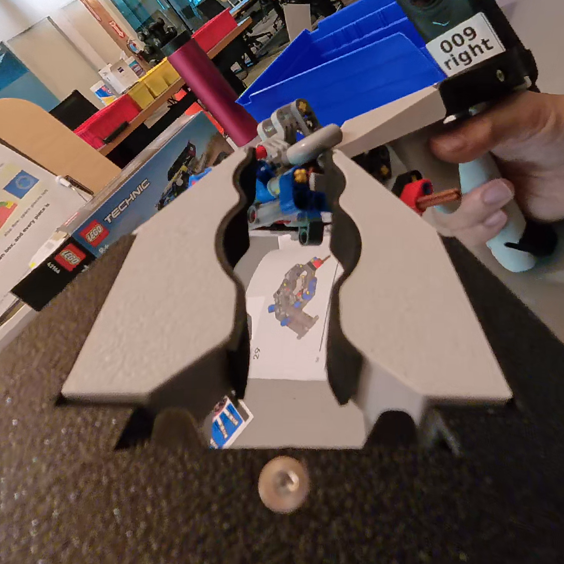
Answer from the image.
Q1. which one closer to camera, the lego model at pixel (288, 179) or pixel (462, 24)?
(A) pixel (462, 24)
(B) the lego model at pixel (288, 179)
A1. (B) the lego model at pixel (288, 179)

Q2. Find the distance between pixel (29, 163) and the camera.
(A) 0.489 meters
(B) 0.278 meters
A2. (A) 0.489 meters

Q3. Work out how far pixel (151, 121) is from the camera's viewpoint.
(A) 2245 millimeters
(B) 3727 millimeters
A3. (A) 2245 millimeters

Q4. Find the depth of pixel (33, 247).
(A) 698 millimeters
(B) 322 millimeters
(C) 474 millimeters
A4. (C) 474 millimeters

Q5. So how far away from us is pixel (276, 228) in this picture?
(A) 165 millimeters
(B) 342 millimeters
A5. (A) 165 millimeters

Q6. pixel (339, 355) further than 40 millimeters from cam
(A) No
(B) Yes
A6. (B) Yes

